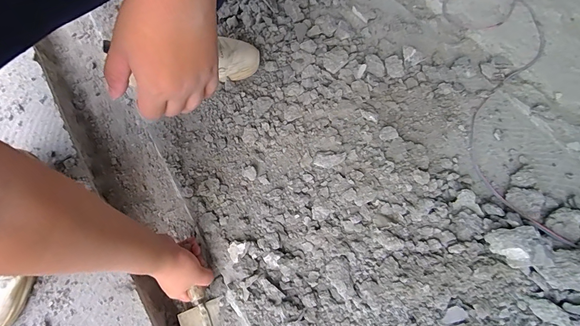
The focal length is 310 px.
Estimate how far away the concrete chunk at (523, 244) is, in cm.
48.4
